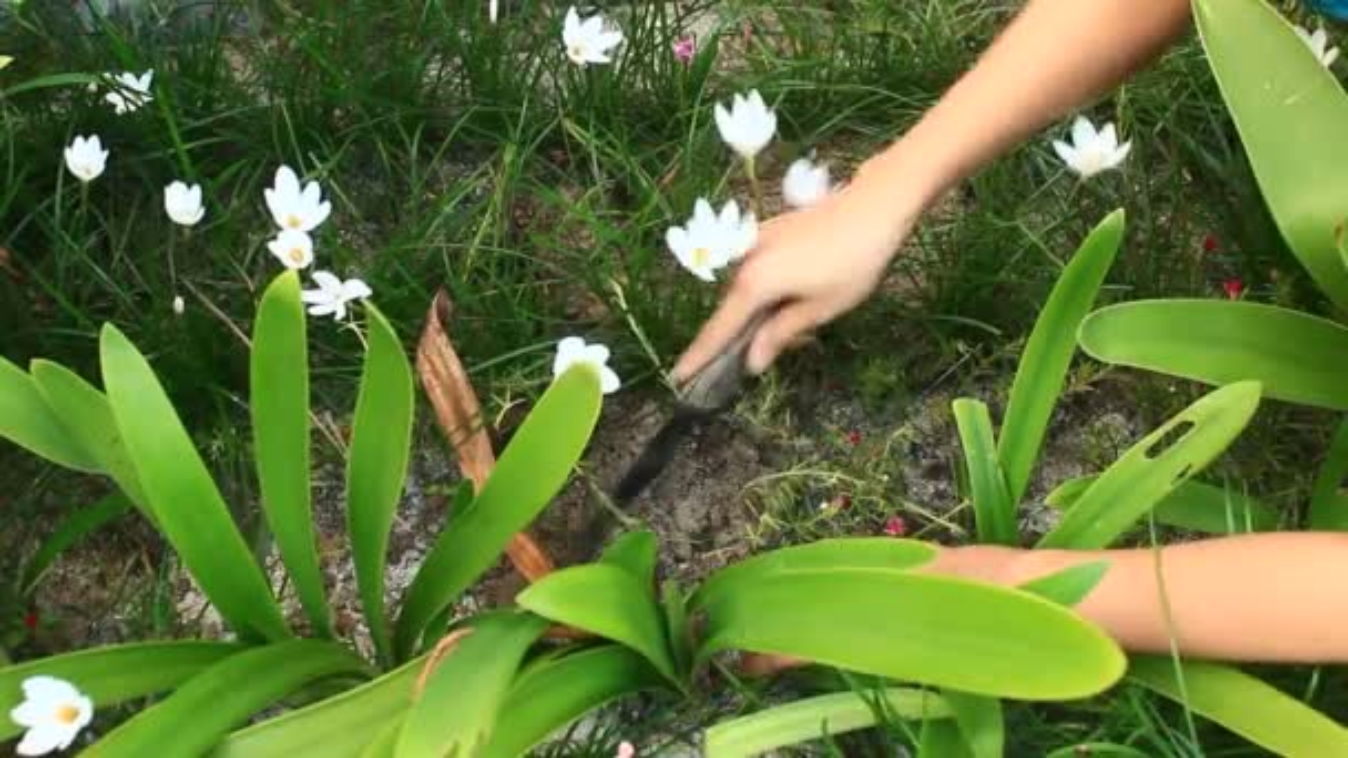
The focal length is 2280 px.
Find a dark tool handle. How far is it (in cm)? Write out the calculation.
Pixel: (721, 371)
Edge pixels: (692, 408), (770, 311)
Apparent span = sqrt((770 - 692)**2 + (408 - 311)**2) = 124 px
Real span ~ 8.0 cm
Depth = focal length * real span / apparent span = 2280 * 8.0 / 124 = 147.1 cm
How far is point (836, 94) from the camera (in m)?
1.816
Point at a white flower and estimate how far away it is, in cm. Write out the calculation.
Pixel: (712, 238)
Edge pixels: (675, 255), (757, 220)
Apparent span = sqrt((757 - 675)**2 + (255 - 220)**2) = 89 px
Real span ~ 5.8 cm
Depth = focal length * real span / apparent span = 2280 * 5.8 / 89 = 148.6 cm
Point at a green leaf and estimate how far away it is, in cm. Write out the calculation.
Pixel: (921, 632)
Edge pixels: (712, 606), (1120, 659)
Apparent span = sqrt((1120 - 712)**2 + (659 - 606)**2) = 411 px
Real span ~ 22.7 cm
Depth = focal length * real span / apparent span = 2280 * 22.7 / 411 = 125.9 cm
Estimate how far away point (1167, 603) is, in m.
1.298
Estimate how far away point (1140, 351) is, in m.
1.408
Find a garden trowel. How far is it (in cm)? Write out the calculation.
Pixel: (692, 411)
Edge pixels: (617, 502), (768, 313)
Apparent span = sqrt((768 - 617)**2 + (502 - 313)**2) = 242 px
Real span ~ 15.8 cm
Depth = focal length * real span / apparent span = 2280 * 15.8 / 242 = 148.9 cm
